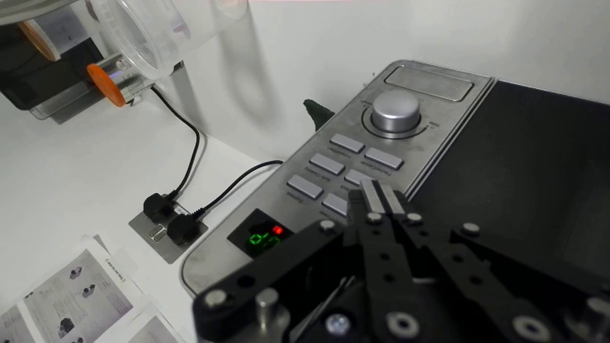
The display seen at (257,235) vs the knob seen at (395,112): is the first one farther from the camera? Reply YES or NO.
NO
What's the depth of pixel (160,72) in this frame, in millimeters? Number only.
328
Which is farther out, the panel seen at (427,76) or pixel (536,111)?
panel seen at (427,76)
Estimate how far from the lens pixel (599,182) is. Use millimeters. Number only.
165
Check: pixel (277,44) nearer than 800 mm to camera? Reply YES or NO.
YES
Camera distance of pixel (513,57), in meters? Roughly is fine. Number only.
0.23
